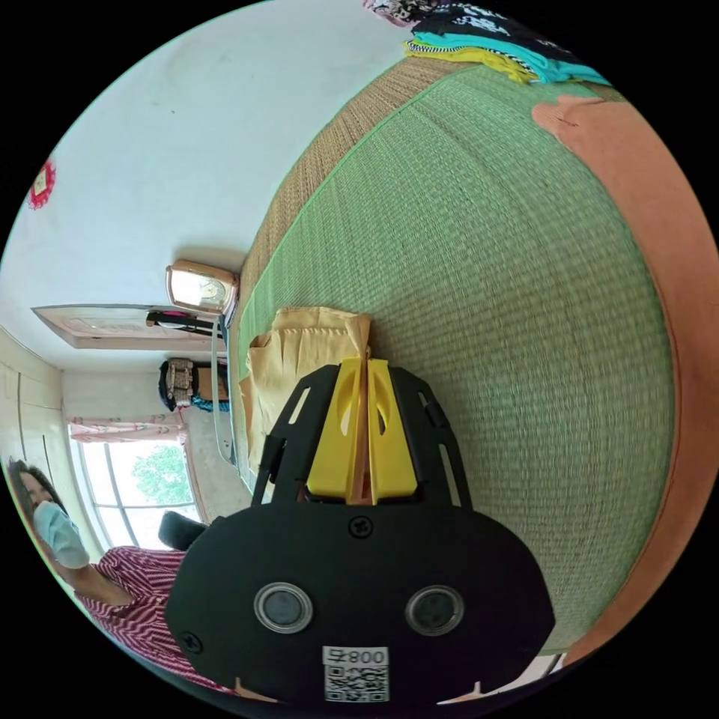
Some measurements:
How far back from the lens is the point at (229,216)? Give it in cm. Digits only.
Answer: 62.6
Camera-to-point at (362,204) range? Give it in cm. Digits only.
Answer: 25.9
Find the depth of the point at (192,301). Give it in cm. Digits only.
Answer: 101.9
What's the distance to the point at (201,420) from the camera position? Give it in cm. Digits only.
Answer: 269.9
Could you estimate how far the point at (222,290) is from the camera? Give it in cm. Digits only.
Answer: 98.5
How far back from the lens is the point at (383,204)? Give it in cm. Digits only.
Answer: 22.9
